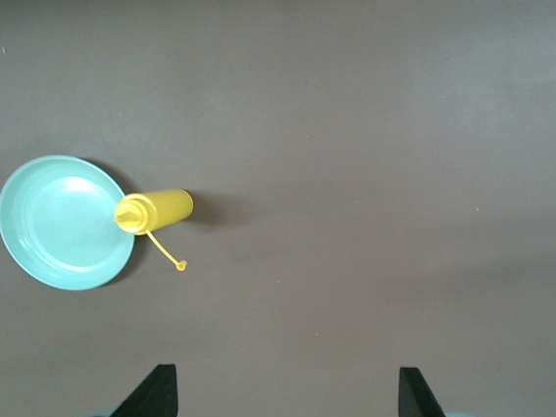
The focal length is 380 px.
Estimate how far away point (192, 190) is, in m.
0.56
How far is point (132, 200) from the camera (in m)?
0.42
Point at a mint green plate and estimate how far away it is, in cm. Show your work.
Position in the image: (62, 234)
Edge pixels: (47, 156), (81, 290)
Apparent span = sqrt((81 - 47)**2 + (290 - 156)**2) = 138 px
Actual span ~ 20.2 cm
Distance = focal length * actual span / apparent span = 380 * 20.2 / 138 = 55.6 cm
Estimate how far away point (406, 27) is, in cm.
52.1
